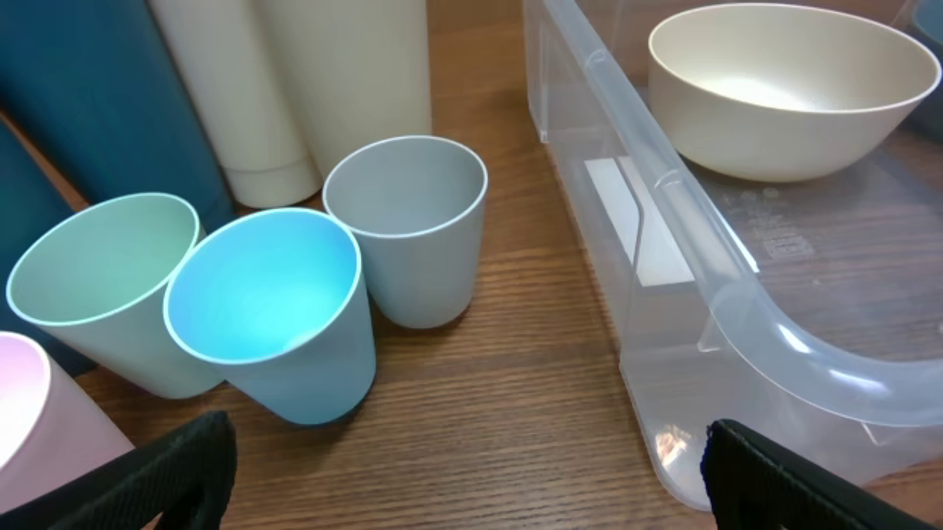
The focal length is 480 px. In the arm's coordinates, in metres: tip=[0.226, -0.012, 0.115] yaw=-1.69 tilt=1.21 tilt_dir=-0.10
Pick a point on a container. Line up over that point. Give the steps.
Container: at (790, 358)
Going straight down, the gripper lands: below the picture
Error right in the picture ≈ 0.074 m
Error up in the picture ≈ 0.020 m
Picture right, in the arm's axes = (cos(yaw), sin(yaw)) = (cos(-1.69), sin(-1.69)) = (-0.119, -0.993)
Picture up, in the arm's axes = (-sin(yaw), cos(yaw)) = (0.993, -0.119)
Move = error right × picture right + error up × picture up = 0.074 × (-0.119, -0.993) + 0.020 × (0.993, -0.119) = (0.011, -0.076) m
Goal = tip + move = (0.226, -0.012) + (0.011, -0.076) = (0.237, -0.088) m
Distance to move = √(0.011² + (-0.076)²) = 0.077 m
Lined up to begin with (within 0.02 m)? 0.077 ≥ 0.02, so no
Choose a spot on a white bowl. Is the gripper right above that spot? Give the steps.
White bowl: at (787, 83)
Going straight down, the gripper lands: below the picture
Error right in the picture ≈ 0.239 m
Error up in the picture ≈ 0.317 m
Picture right, in the arm's axes = (cos(yaw), sin(yaw)) = (cos(-1.69), sin(-1.69)) = (-0.119, -0.993)
Picture up, in the arm's axes = (-sin(yaw), cos(yaw)) = (0.993, -0.119)
Move = error right × picture right + error up × picture up = 0.239 × (-0.119, -0.993) + 0.317 × (0.993, -0.119) = (0.286, -0.275) m
Goal = tip + move = (0.226, -0.012) + (0.286, -0.275) = (0.512, -0.287) m
Distance to move = √(0.286² + (-0.275)²) = 0.397 m
Lined up (within 0.02 m)? 0.397 ≥ 0.02, so no
